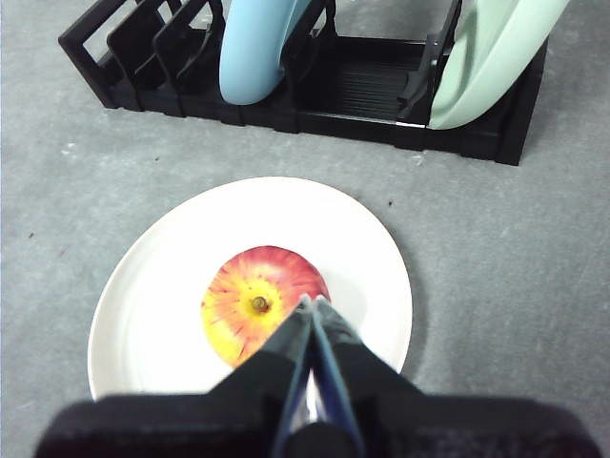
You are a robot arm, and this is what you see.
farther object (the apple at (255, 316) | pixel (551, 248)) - pixel (551, 248)
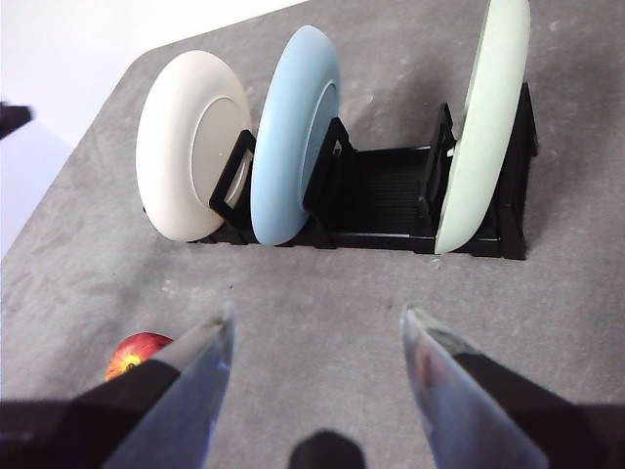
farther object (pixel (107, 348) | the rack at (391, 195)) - pixel (107, 348)
